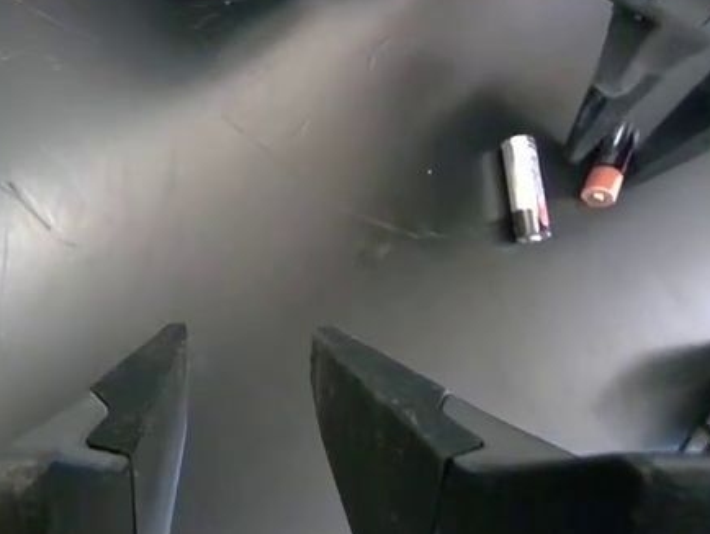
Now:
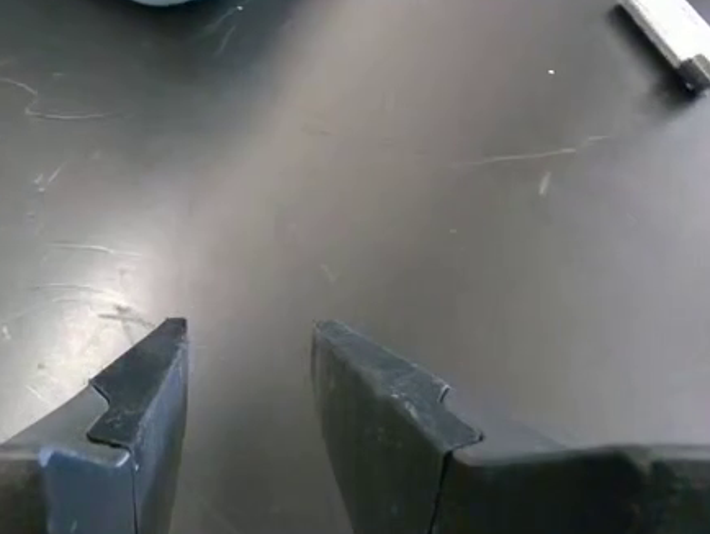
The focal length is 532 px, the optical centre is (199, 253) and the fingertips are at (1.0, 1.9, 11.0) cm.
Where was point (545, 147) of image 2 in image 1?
[398, 224]
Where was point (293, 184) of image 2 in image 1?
[197, 159]
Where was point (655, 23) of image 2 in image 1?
[513, 173]
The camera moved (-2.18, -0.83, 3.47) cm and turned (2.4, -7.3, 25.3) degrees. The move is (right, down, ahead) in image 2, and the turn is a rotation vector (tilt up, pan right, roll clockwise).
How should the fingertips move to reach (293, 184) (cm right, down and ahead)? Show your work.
Same point in image 1: (197, 159)
Lens distortion: small
Corrected for the turn = (197, 159) rotated by (-2.4, 7.3, -25.3) degrees = (228, 176)
Disparity in x = 228 - 293 = -65 px
Pixels from centre = 228 - 199 = 29 px
Depth = (focal length * move right - pixels from centre * move ahead) / disparity = (532 * (-2.18) - 29 * 3.47) / (-65) = (-1159.76 - 100.63) / (-65) = -1260.39 / (-65) = 19.4 cm
Right of the camera = (x - centre x) * depth / focal length = (293 - 199) * 19.4 / 532 = 3.4 cm
Down from the camera = (y - centre y) * depth / focal length = (184 - 253) * 19.4 / 532 = -2.5 cm
From the fingertips = (right, down, depth) - fingertips = (3.4, -2.5, 19.4) - (1.0, 1.9, 11.0) = (2.4, -4.4, 8.4) cm
Would closing now pinch that exact spot? no
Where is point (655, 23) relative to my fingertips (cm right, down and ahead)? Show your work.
Same point in image 1: (513, 173)
Lens distortion: small
Corrected for the turn = (513, 173) rotated by (-2.4, 7.3, -25.3) degrees = (539, 39)
Disparity in x = 539 - 655 = -116 px
Pixels from centre = 539 - 199 = 340 px
Depth = (focal length * move right - pixels from centre * move ahead) / disparity = (532 * (-2.18) - 340 * 3.47) / (-116) = (-1159.76 - 1179.8) / (-116) = -2339.56 / (-116) = 20.2 cm
Right of the camera: about 17.6 cm
Down from the camera: about -8.8 cm
From the fingertips = (right, down, depth) - fingertips = (17.6, -8.8, 20.2) - (1.0, 1.9, 11.0) = (16.6, -10.7, 9.2) cm
Would closing now pinch that exact spot? no
